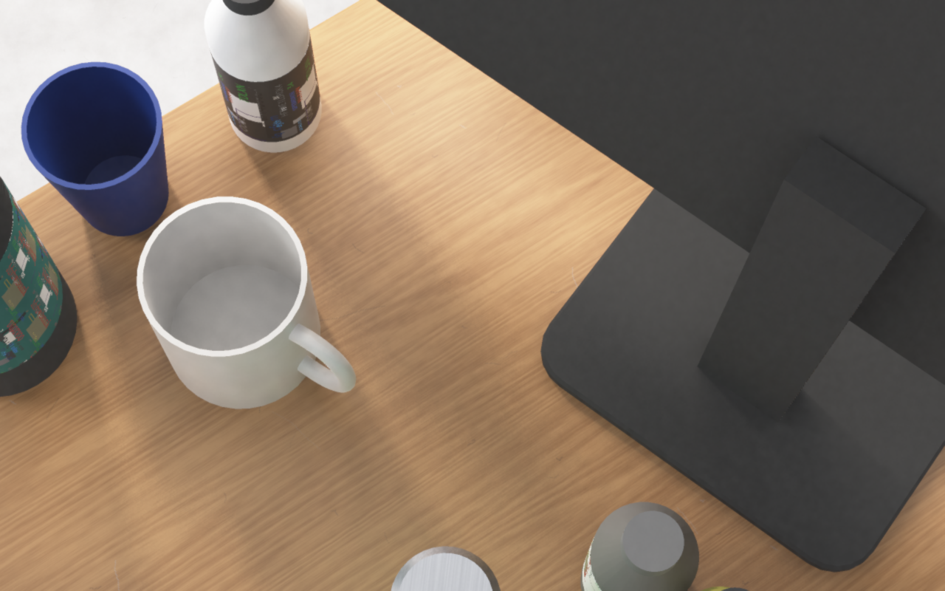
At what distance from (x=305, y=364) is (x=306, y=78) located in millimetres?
161

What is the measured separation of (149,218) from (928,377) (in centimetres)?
45.6

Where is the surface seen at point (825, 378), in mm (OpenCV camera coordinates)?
(201, 47, 979)

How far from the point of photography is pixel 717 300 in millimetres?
994

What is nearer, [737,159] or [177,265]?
[737,159]

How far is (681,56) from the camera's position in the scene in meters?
0.755

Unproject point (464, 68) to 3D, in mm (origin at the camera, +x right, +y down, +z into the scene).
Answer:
(-5, -138, 1052)

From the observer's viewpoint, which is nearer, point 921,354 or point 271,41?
point 921,354

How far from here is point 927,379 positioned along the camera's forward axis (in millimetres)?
980

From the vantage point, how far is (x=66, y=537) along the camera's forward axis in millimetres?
954

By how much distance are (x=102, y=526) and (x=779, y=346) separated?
1.257ft

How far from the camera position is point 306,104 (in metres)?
0.997

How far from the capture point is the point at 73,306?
38.93 inches

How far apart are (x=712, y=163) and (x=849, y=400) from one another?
220mm

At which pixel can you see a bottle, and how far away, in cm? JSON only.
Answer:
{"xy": [641, 551], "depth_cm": 83.9}

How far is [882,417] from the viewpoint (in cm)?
97.2

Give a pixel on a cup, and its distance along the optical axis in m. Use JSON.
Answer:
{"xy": [100, 145], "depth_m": 1.010}

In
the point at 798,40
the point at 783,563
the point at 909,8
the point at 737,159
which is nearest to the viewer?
the point at 909,8

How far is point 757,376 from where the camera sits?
3.057 feet
